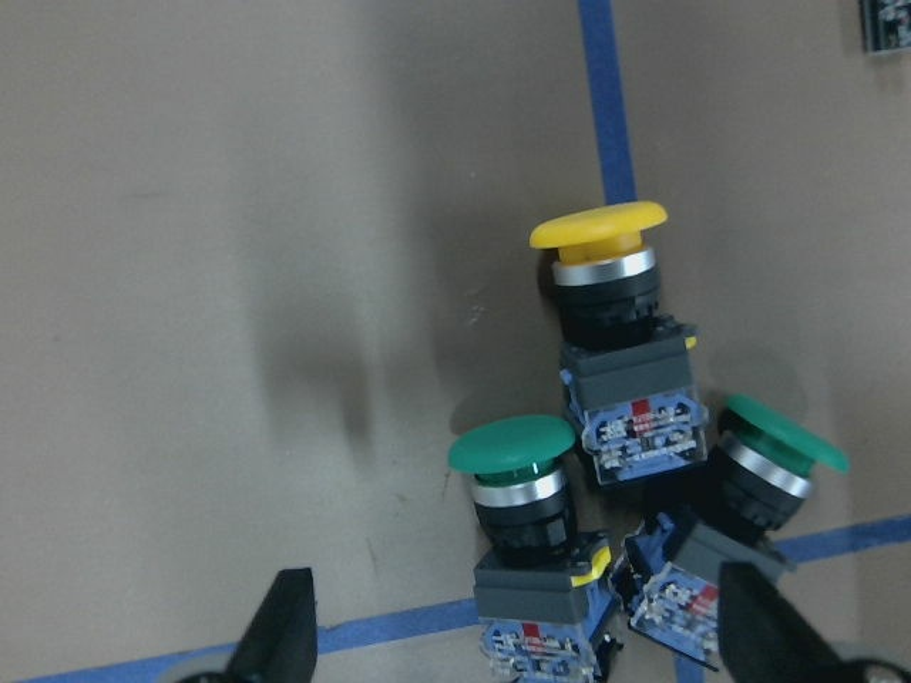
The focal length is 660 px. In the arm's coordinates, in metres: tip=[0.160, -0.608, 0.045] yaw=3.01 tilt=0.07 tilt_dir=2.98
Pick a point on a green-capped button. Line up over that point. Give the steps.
Green-capped button: at (776, 437)
Where the gripper would land: (495, 531)
Gap right in the image ≈ 0.079 m
Gap up in the image ≈ 0.026 m
Image right, in the arm's axes = (cos(yaw), sin(yaw)) = (cos(3.01), sin(3.01)) = (-0.991, 0.131)
Image up, in the arm's axes = (-sin(yaw), cos(yaw)) = (-0.131, -0.991)
Move = gap right * image right + gap up * image up = 0.079 * (-0.991, 0.131) + 0.026 * (-0.131, -0.991) = (-0.082, -0.015) m
New position = tip + move = (0.160, -0.608) + (-0.082, -0.015) = (0.078, -0.623) m
Distance to move = sqrt((-0.082)^2 + (-0.015)^2) = 0.083 m
Lined up to begin with (within 0.02 m)? 0.083 >= 0.02, so no
